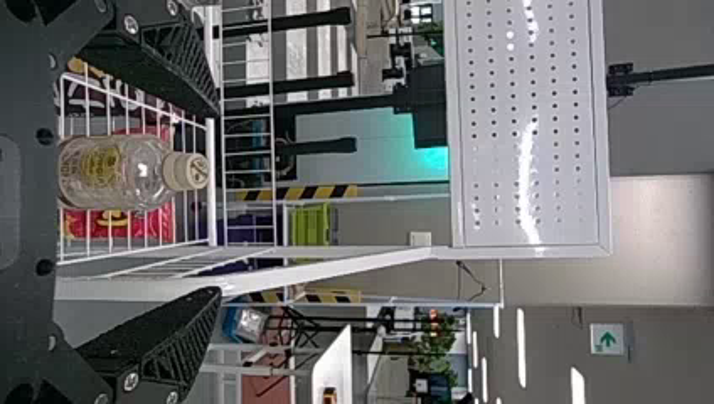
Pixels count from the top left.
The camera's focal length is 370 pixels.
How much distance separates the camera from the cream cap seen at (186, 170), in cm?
28.1cm, roughly.
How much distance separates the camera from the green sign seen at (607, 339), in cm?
263.4cm, roughly.
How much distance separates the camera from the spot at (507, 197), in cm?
46.2cm, roughly.
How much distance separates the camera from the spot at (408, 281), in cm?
209.2cm, roughly.
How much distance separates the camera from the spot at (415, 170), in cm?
213.5cm, roughly.
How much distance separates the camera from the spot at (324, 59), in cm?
437.6cm, roughly.
